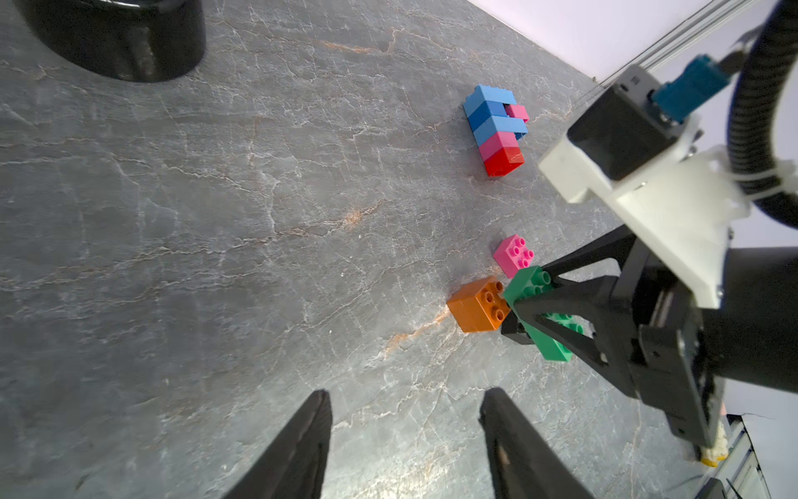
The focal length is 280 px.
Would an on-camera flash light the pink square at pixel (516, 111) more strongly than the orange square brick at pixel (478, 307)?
no
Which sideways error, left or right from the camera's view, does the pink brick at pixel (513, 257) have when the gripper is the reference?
right
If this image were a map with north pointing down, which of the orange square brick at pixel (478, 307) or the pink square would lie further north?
the orange square brick
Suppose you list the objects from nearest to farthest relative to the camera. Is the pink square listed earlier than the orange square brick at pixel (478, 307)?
no
